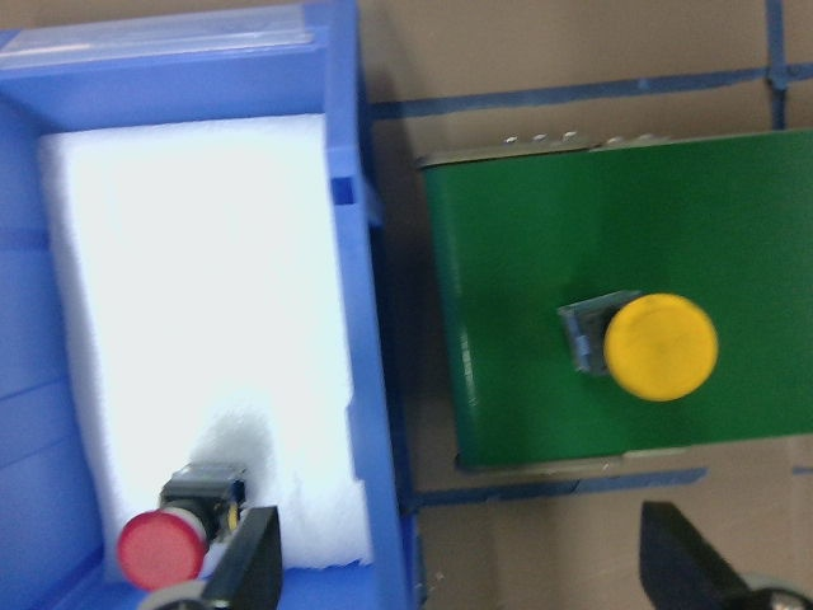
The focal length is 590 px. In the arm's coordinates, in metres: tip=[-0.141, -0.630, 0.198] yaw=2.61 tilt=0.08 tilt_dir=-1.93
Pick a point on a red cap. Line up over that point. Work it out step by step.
Red cap: pixel (161, 552)
Spot straight below the gripper: (437, 388)
Gap right in the picture ≈ -0.126 m
Gap up in the picture ≈ -0.052 m
Picture right, in the arm's axes = (cos(yaw), sin(yaw)) = (cos(2.61), sin(2.61)) = (-0.862, 0.507)
Picture up, in the arm's axes = (-sin(yaw), cos(yaw)) = (-0.507, -0.862)
Move = gap right · picture right + gap up · picture up = -0.126 · (-0.862, 0.507) + (-0.052) · (-0.507, -0.862) = (0.135, -0.019) m
Goal = tip + move = (-0.141, -0.630) + (0.135, -0.019) = (-0.006, -0.649) m
Distance to move = √(0.135² + (-0.019)²) = 0.136 m
Lined up already (within 0.02 m)? 0.136 ≥ 0.02, so no
